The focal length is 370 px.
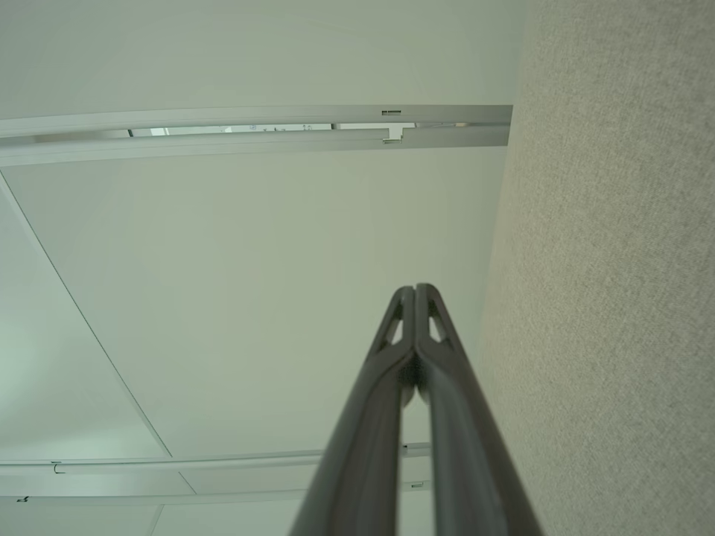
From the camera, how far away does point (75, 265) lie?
825 millimetres

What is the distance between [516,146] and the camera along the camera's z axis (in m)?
0.34

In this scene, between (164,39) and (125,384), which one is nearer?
(164,39)

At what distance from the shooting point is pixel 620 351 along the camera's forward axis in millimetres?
184

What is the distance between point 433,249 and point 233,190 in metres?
0.42

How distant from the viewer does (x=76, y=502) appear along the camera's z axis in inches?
51.55

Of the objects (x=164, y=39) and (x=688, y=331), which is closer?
(x=688, y=331)

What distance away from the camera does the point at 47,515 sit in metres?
1.30

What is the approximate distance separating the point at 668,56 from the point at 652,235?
8.0 cm

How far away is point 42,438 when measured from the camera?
113.4cm

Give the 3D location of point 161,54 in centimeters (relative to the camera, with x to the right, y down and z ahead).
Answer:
(-31.5, -34.5, 62.3)

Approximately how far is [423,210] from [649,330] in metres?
0.59

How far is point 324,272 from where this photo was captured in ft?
2.70

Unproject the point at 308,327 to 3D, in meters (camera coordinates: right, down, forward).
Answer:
(-0.113, 0.144, 0.904)

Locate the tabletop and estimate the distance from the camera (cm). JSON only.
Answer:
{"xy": [672, 298], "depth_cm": 14.6}

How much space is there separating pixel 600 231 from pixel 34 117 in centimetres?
87.8

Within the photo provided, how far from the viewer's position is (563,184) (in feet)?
0.78
